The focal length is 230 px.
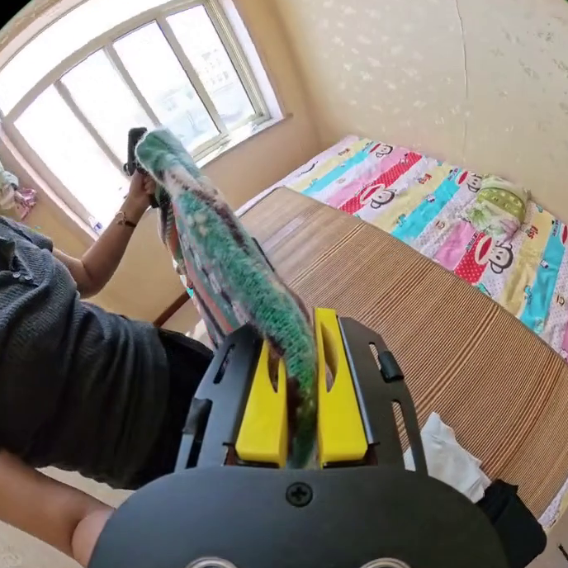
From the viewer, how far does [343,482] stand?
40 mm

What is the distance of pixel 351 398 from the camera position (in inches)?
2.70

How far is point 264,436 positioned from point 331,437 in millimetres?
20

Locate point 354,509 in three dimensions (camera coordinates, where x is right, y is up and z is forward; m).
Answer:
(0.015, -0.049, 0.033)

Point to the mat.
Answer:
(414, 324)

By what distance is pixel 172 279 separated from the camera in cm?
179.7

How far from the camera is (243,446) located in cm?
5.6

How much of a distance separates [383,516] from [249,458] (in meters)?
0.040

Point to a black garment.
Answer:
(513, 518)

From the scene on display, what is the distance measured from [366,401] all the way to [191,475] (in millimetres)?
57

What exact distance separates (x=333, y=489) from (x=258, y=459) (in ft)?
0.081

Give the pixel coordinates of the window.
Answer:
(125, 77)

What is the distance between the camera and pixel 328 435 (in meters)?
0.057

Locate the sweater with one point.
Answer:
(232,267)

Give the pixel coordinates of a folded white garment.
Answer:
[448,457]

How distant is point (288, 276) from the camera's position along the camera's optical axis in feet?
3.270

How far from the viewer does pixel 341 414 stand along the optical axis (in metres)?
0.064

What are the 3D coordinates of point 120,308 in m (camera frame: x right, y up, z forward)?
(-1.349, -0.157, 1.641)

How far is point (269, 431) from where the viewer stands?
6.0 cm
